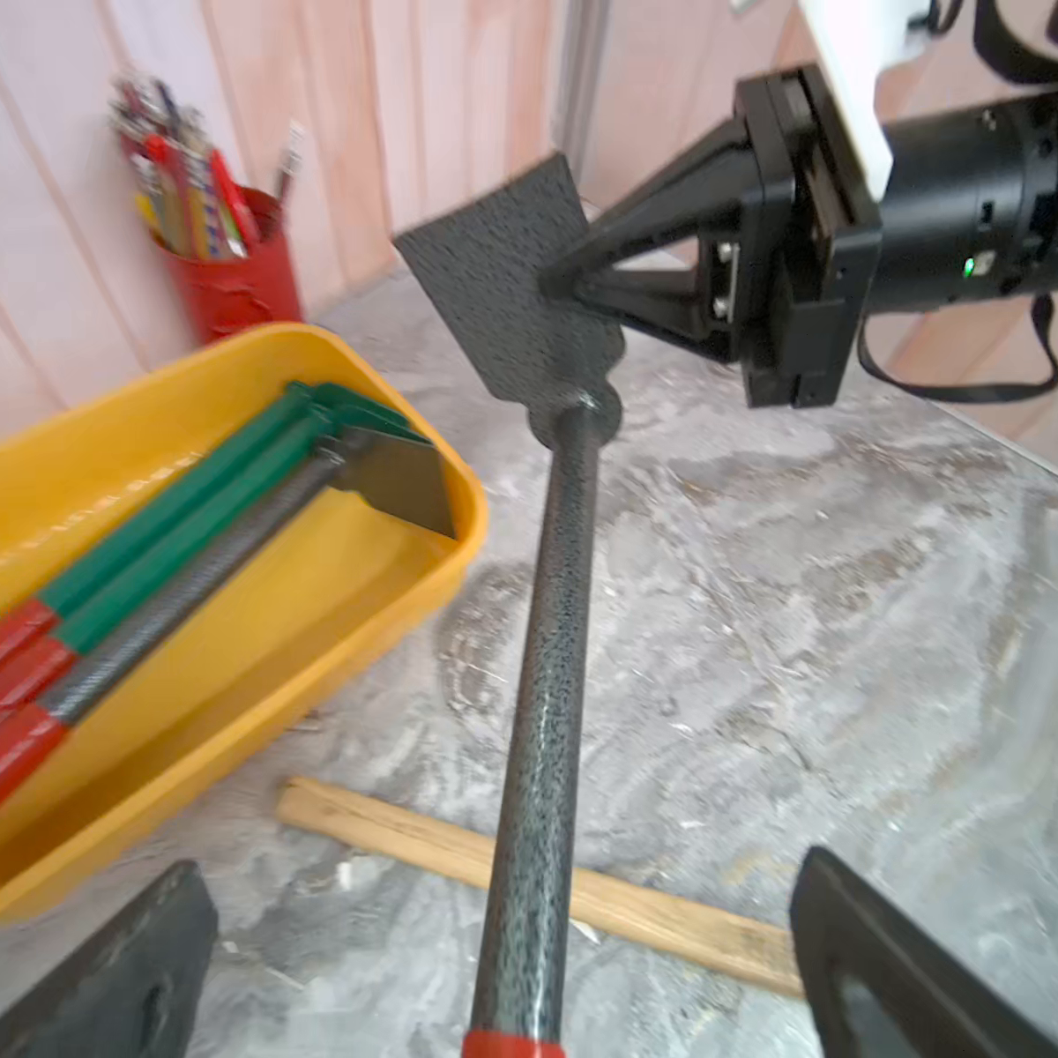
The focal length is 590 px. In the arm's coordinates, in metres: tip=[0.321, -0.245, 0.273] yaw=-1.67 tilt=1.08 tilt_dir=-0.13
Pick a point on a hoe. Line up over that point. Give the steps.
Hoe: at (539, 642)
Going straight down, the gripper lands at: (490, 907)
Offset right in the picture ≈ 0.014 m
Offset up in the picture ≈ 0.063 m
Picture right, in the arm's axes = (cos(yaw), sin(yaw)) = (cos(-1.67), sin(-1.67)) = (-0.099, -0.995)
Picture up, in the arm's axes = (-sin(yaw), cos(yaw)) = (0.995, -0.099)
Move = offset right * picture right + offset up * picture up = 0.014 * (-0.099, -0.995) + 0.063 * (0.995, -0.099) = (0.061, -0.020) m
Goal = tip + move = (0.321, -0.245) + (0.061, -0.020) = (0.382, -0.265) m
Distance to move = sqrt(0.061^2 + (-0.020)^2) = 0.064 m
Already lined up (within 0.02 m)? 0.064 >= 0.02, so no
